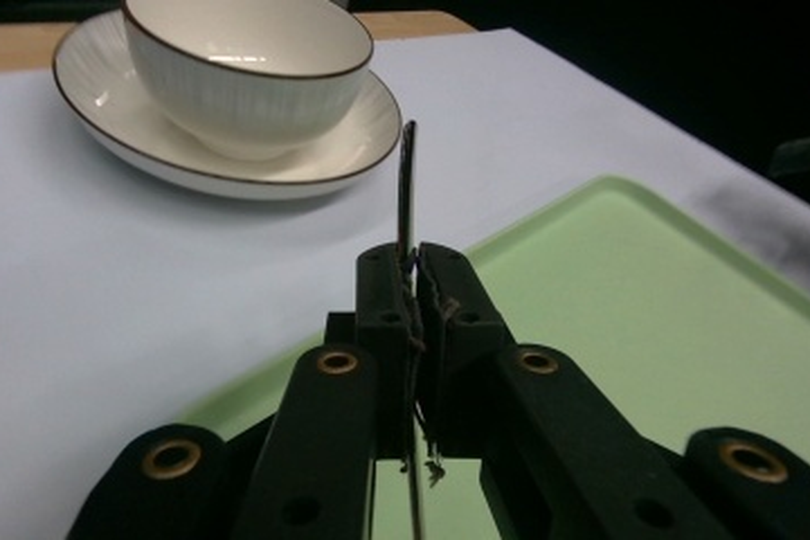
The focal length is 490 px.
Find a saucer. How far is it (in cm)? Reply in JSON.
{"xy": [95, 75], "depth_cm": 25.1}
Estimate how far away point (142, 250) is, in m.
0.21
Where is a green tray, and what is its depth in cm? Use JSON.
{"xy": [698, 338], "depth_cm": 27.1}
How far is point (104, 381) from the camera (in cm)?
16.6
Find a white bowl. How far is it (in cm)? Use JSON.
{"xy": [241, 46], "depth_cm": 27.0}
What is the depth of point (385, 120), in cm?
28.5
